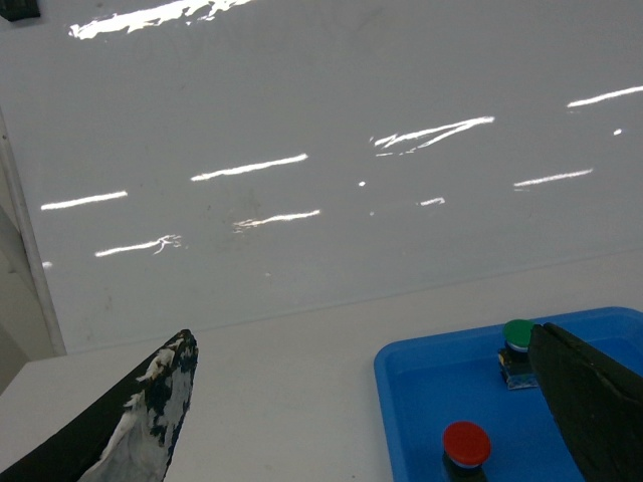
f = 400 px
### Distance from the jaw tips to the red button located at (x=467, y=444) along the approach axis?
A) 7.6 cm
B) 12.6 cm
B)

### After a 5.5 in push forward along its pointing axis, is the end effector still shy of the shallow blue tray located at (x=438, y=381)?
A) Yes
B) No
A)

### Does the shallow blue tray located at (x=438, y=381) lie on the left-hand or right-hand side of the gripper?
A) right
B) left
A)

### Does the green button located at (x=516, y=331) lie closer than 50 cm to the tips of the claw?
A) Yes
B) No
A)

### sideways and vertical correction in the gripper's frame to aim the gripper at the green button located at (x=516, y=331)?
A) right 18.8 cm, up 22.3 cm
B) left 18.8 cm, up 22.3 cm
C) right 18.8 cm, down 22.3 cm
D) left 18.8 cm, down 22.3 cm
C)

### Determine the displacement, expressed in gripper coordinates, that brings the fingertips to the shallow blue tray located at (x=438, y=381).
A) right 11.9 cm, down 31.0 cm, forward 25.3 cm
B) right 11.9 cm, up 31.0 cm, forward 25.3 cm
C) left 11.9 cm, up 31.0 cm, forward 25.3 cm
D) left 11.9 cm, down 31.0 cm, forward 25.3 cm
A)

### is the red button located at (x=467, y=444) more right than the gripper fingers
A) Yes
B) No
A)

